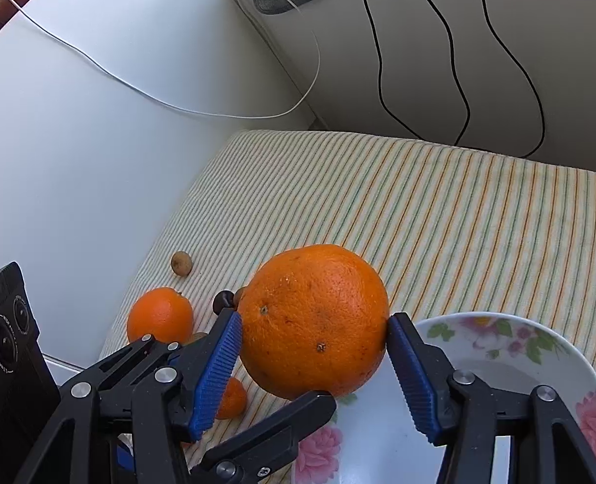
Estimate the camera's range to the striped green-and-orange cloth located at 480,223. 18.5 cm
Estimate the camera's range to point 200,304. 29.2 cm
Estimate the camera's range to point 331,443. 14.5 cm
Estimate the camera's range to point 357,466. 13.9 cm
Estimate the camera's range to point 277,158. 34.4 cm
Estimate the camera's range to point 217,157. 42.4 cm
